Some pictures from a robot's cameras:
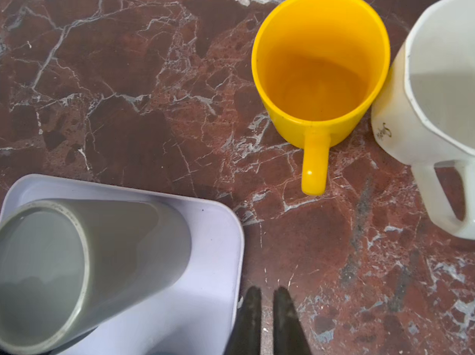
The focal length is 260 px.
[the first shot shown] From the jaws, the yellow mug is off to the right as seen in the photo.
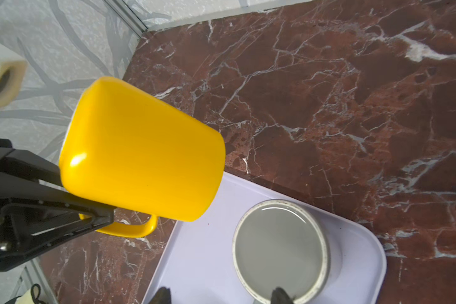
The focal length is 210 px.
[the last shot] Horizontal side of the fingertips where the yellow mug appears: left
